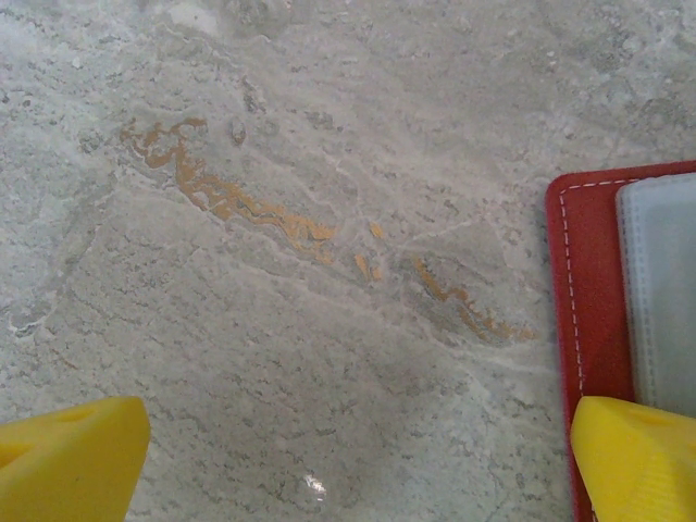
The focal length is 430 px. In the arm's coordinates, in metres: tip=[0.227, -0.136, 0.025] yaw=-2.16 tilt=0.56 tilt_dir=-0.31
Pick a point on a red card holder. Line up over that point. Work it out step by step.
Red card holder: at (581, 207)
Going straight down, the gripper lands at: (368, 406)
Error right in the image ≈ 0.050 m
Error up in the image ≈ 0.048 m
Image right, in the arm's axes = (cos(yaw), sin(yaw)) = (cos(-2.16), sin(-2.16)) = (-0.556, -0.831)
Image up, in the arm's axes = (-sin(yaw), cos(yaw)) = (0.831, -0.556)
Move = error right × image right + error up × image up = 0.050 × (-0.556, -0.831) + 0.048 × (0.831, -0.556) = (0.012, -0.068) m
Goal = tip + move = (0.227, -0.136) + (0.012, -0.068) = (0.239, -0.204) m
Distance to move = √(0.012² + (-0.068)²) = 0.069 m
Lined up before the move (within 0.02 m)? 0.069 ≥ 0.02, so no
